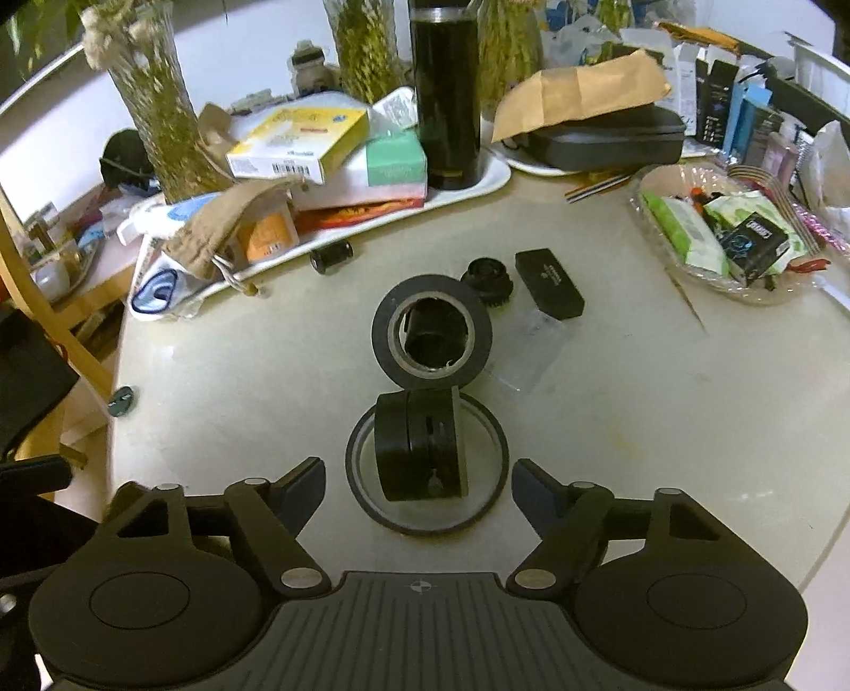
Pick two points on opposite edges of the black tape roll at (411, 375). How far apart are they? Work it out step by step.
Real span ≈ 7.3 cm
Edge pixels: (371, 335), (491, 329)
Span in the image = √((491 - 371)² + (335 - 329)²) = 120 px
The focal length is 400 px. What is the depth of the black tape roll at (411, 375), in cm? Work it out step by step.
Depth = focal length × real span / span in the image = 400 × 7.3 / 120 = 24.3 cm
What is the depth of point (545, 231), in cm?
35.2
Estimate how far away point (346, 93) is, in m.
0.406
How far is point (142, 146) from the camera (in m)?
0.520
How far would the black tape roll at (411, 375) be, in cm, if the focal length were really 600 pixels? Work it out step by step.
Depth = focal length × real span / span in the image = 600 × 7.3 / 120 = 36.5 cm
